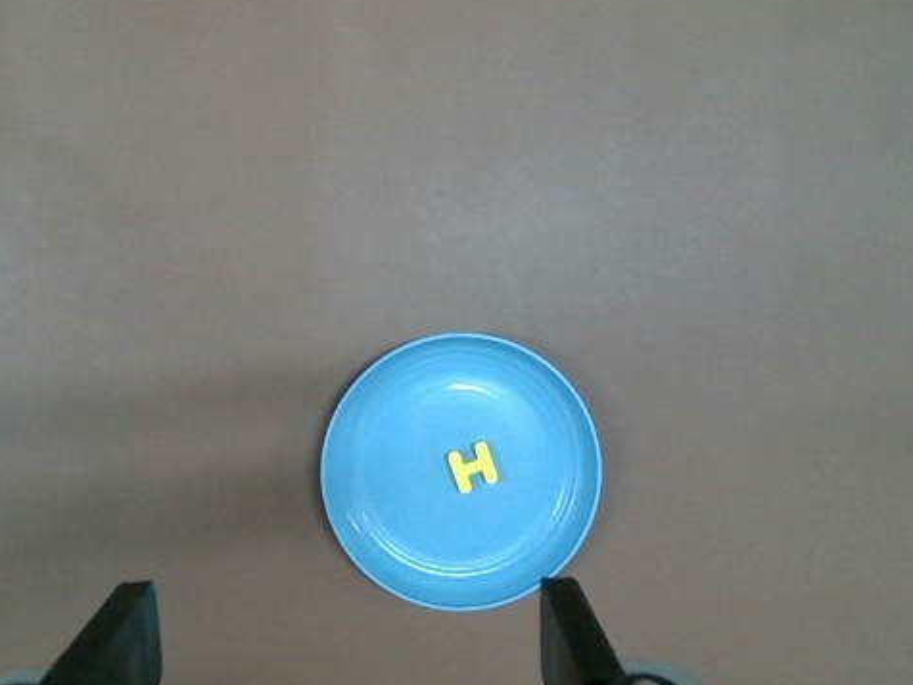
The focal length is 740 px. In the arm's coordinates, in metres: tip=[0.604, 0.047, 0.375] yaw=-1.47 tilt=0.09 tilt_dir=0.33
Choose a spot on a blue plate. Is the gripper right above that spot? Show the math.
Blue plate: pixel (396, 519)
Spot straight below the gripper: (389, 395)
Gap right in the image ≈ 0.004 m
Gap up in the image ≈ -0.091 m
Image right, in the arm's axes = (cos(yaw), sin(yaw)) = (cos(-1.47), sin(-1.47)) = (0.101, -0.995)
Image up, in the arm's axes = (-sin(yaw), cos(yaw)) = (0.995, 0.101)
Move = gap right * image right + gap up * image up = 0.004 * (0.101, -0.995) + (-0.091) * (0.995, 0.101) = (-0.090, -0.013) m
New position = tip + move = (0.604, 0.047) + (-0.090, -0.013) = (0.514, 0.034) m
Distance to move = sqrt((-0.090)^2 + (-0.013)^2) = 0.091 m
Lined up (within 0.02 m)? 0.091 >= 0.02, so no
